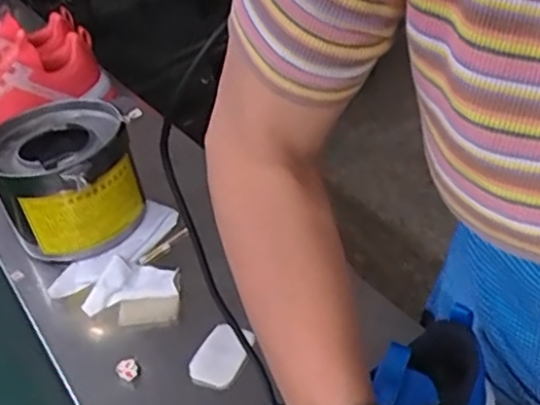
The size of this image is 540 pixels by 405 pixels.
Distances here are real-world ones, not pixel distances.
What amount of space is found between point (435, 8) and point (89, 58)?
0.712m

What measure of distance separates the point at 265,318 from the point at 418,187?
1465mm

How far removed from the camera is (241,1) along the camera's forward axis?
0.313 meters

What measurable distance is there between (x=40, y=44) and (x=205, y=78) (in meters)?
1.091

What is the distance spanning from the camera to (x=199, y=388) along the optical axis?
1.751 ft

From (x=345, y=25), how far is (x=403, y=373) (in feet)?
0.675

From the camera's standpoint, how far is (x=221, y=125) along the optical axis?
353mm

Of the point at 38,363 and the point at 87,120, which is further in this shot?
the point at 87,120

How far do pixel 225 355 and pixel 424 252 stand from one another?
44.62 inches

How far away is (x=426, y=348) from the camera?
0.424 meters

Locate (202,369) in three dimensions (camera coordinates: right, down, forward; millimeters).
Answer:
(-55, 136, 532)

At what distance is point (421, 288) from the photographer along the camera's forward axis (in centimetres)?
155.8

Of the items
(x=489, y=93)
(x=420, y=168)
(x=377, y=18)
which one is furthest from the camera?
(x=420, y=168)

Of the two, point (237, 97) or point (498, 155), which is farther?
point (237, 97)

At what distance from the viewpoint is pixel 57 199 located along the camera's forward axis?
61.3 cm

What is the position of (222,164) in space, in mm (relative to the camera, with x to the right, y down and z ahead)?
(-25, -20, 344)

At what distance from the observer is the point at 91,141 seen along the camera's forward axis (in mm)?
657

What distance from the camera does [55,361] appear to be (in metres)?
0.579

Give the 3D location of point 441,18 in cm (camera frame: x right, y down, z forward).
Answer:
(6.6, -7.1, 24.6)

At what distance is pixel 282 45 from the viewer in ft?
0.974

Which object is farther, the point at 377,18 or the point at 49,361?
the point at 49,361

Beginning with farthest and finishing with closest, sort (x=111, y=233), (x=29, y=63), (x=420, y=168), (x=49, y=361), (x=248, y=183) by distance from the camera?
(x=420, y=168) → (x=29, y=63) → (x=111, y=233) → (x=49, y=361) → (x=248, y=183)

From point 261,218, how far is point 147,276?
1.085 feet
